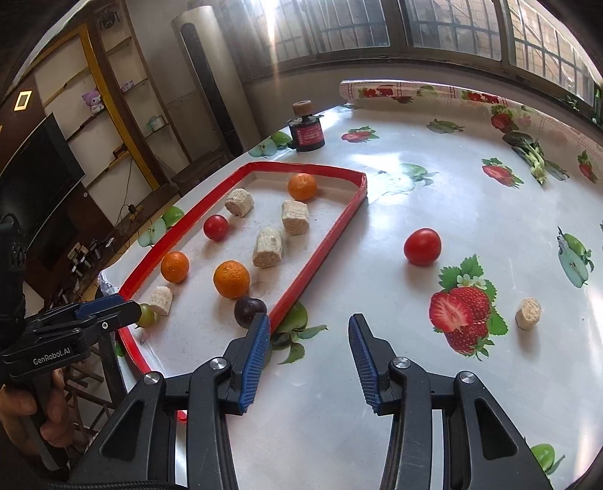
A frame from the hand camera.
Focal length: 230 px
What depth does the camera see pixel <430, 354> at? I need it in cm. About 14.2 cm.
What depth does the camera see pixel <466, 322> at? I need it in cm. About 14.8 cm.
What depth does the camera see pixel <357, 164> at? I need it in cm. About 32.3 cm.
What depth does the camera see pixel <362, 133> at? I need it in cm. About 40.4 cm.
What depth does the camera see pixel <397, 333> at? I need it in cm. About 16.0 cm.
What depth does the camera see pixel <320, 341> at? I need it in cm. About 17.1 cm.
